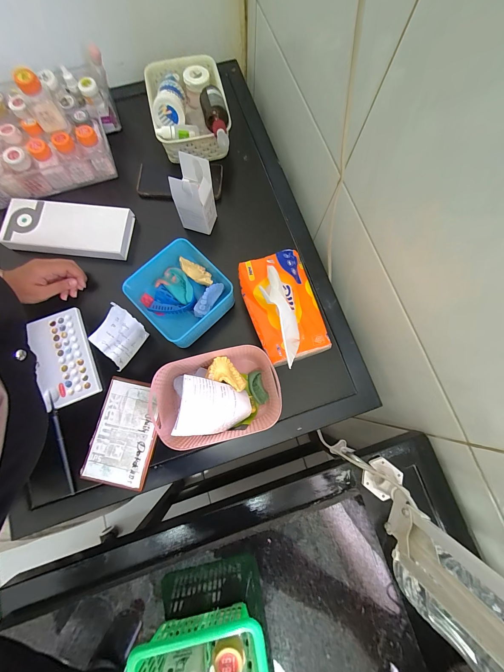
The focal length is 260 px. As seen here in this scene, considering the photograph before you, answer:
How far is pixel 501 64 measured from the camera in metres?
0.41

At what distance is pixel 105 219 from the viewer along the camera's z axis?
1.485 feet

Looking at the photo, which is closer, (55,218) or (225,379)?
(225,379)

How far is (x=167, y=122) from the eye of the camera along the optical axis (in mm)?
460

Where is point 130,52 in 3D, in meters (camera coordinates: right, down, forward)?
(-0.239, -0.558, 0.508)

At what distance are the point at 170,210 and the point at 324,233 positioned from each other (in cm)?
29.9

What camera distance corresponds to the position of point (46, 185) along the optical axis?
471 mm

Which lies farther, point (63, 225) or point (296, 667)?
point (63, 225)

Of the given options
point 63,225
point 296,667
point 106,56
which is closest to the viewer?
point 296,667

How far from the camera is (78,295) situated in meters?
0.46

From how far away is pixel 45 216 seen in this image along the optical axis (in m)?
0.45

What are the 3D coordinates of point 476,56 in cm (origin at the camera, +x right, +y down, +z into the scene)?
(33.8, -41.9, 38.7)

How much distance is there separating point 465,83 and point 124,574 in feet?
2.97

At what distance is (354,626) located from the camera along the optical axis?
305mm

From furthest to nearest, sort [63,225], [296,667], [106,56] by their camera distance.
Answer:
1. [106,56]
2. [63,225]
3. [296,667]

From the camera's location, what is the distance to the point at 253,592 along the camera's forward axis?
31.1 centimetres

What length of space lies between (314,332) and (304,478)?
206 mm

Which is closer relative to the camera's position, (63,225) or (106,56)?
(63,225)

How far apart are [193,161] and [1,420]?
0.40 meters

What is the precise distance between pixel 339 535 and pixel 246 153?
2.160ft

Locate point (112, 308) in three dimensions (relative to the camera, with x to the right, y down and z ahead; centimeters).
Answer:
(-23.9, -4.7, 44.1)

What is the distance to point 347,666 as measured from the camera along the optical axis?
0.30m

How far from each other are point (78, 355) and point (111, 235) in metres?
0.21
